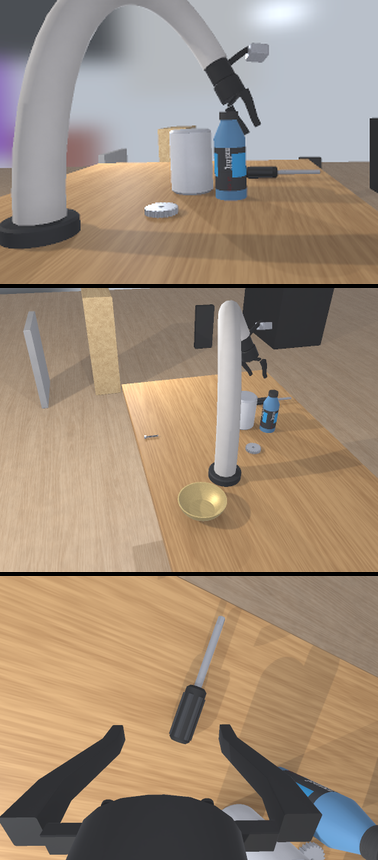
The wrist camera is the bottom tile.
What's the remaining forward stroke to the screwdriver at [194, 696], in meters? approx. 0.085 meters
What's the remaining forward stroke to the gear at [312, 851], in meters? approx. 0.054 meters
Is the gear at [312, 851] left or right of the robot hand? right
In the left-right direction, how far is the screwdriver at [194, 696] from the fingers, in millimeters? right: 19 millimeters
